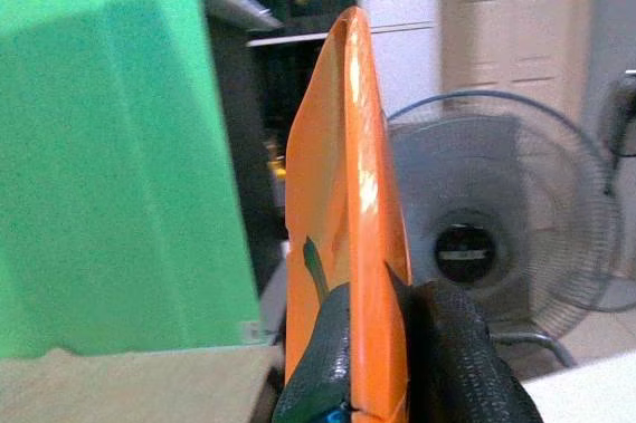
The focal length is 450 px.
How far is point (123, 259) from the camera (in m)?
0.470
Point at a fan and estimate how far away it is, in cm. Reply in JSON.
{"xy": [477, 138], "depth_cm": 67.0}
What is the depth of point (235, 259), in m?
0.462
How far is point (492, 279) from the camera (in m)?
0.693
